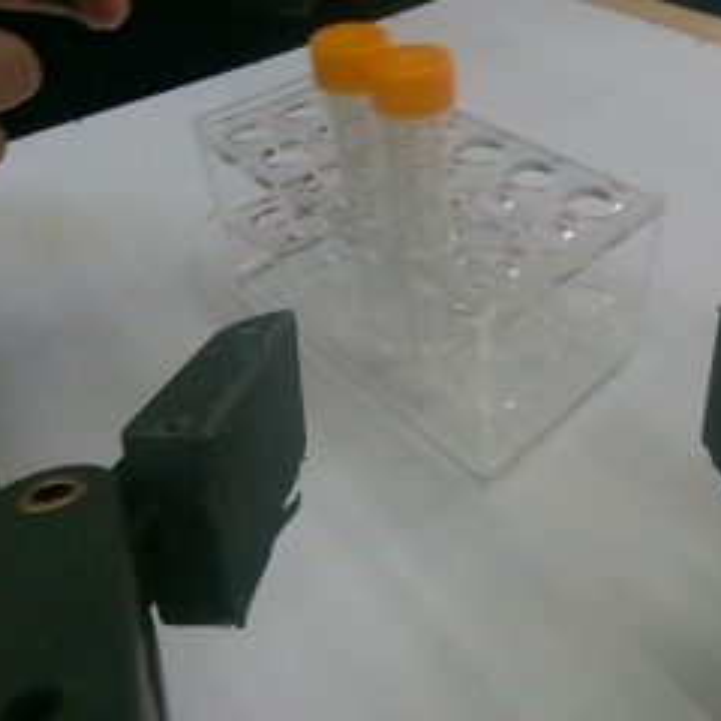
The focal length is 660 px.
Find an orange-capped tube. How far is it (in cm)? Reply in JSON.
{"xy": [346, 43], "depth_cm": 16.3}
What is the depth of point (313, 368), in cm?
25.4
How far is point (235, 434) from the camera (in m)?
0.075
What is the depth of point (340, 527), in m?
0.206
